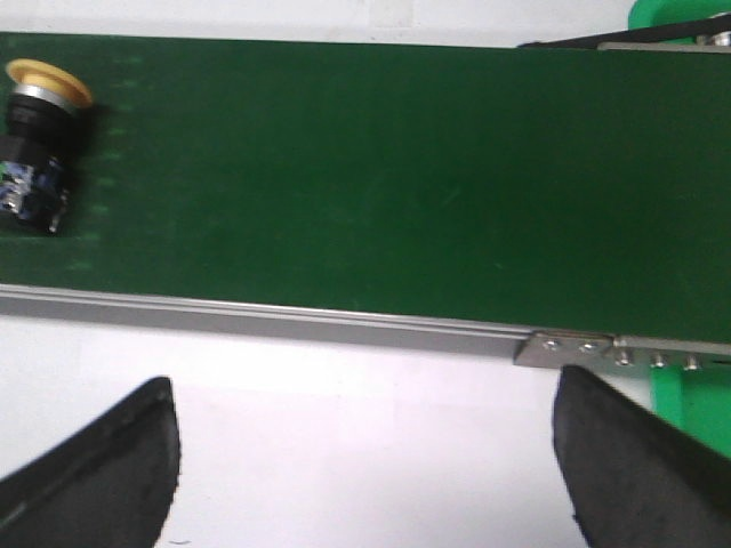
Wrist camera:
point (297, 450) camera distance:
30.9 cm
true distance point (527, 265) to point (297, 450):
15.9 cm
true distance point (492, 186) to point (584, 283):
6.2 cm
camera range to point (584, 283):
25.4 cm
